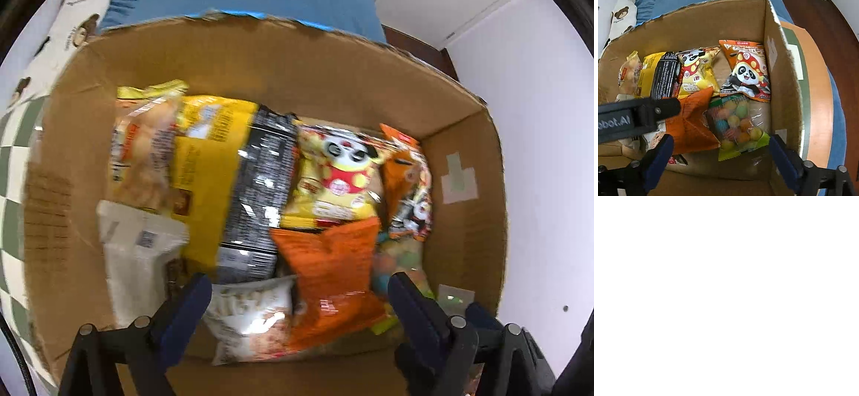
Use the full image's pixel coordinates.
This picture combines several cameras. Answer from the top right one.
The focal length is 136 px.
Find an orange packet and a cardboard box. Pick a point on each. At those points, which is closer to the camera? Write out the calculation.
Orange packet: at (696, 125), depth ≈ 16.2 cm
Cardboard box: at (783, 90), depth ≈ 13.2 cm
Comparison: 13.2 < 16.2
Closer: cardboard box
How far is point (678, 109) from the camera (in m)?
0.127
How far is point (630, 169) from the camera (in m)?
0.060
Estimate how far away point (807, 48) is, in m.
0.200
